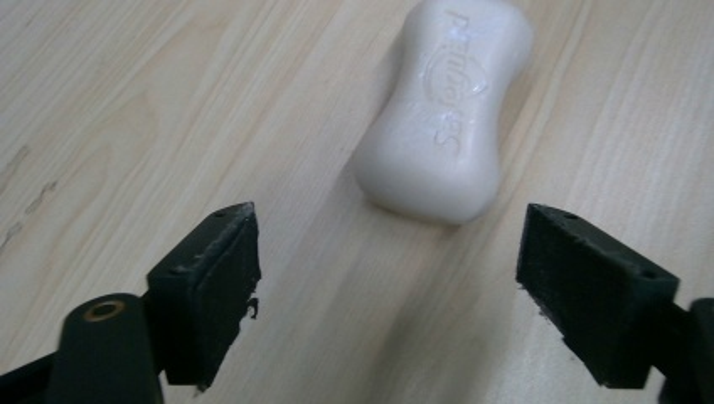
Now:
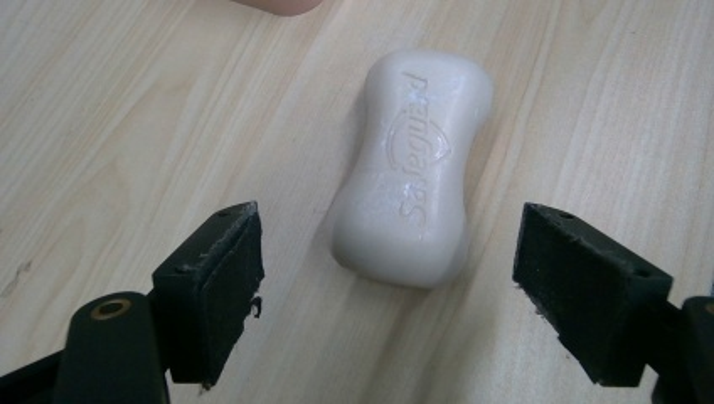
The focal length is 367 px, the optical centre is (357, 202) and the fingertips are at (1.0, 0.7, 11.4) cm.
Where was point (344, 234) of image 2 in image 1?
[375, 159]
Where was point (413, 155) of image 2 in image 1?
[450, 88]
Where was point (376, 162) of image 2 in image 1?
[412, 92]
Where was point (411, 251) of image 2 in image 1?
[443, 180]
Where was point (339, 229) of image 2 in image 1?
[370, 155]
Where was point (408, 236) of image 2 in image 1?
[441, 164]
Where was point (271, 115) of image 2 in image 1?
[305, 57]
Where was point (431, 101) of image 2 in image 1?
[473, 38]
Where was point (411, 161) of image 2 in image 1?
[448, 93]
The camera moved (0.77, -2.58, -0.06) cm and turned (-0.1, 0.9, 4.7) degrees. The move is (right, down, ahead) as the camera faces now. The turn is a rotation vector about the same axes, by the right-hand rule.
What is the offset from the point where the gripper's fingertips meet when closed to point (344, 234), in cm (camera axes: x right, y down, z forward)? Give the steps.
Match in image 1: (375, 159)
Lens distortion: small
Without the rotation = (375, 159) rotated by (0.1, -0.9, -4.7) degrees = (366, 157)
Parallax in y = 157 - 234 = -77 px
Pixels from centre = 157 - 202 = -45 px
Depth = (focal length * move down - pixels from centre * move ahead) / parallax = (367 * (-2.58) - (-45) * (-0.06)) / (-77) = (-946.86 - 2.7) / (-77) = -949.56 / (-77) = 12.3 cm
Right of the camera = (x - centre x) * depth / focal length = (344 - 357) * 12.3 / 367 = -0.4 cm
Down from the camera = (y - centre y) * depth / focal length = (234 - 202) * 12.3 / 367 = 1.1 cm
Offset = (right, down, depth) - fingertips = (-0.4, 1.1, 12.3) - (1.0, 0.7, 11.4) = (-1.4, 0.4, 0.9) cm
Would the fingertips close on that exact spot? maybe
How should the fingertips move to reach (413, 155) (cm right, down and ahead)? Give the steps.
Match in image 1: (450, 88)
Lens distortion: small
Without the rotation = (450, 88) rotated by (0.1, -0.9, -4.7) degrees = (434, 81)
Parallax in y = 81 - 155 = -74 px
Pixels from centre = 81 - 202 = -121 px
Depth = (focal length * move down - pixels from centre * move ahead) / parallax = (367 * (-2.58) - (-121) * (-0.06)) / (-74) = (-946.86 - 7.26) / (-74) = -954.12 / (-74) = 12.9 cm
Right of the camera = (x - centre x) * depth / focal length = (413 - 357) * 12.9 / 367 = 2.0 cm
Down from the camera = (y - centre y) * depth / focal length = (155 - 202) * 12.9 / 367 = -1.7 cm
Offset = (right, down, depth) - fingertips = (2.0, -1.7, 12.9) - (1.0, 0.7, 11.4) = (1.0, -2.4, 1.5) cm
Would the fingertips close on that exact spot? no
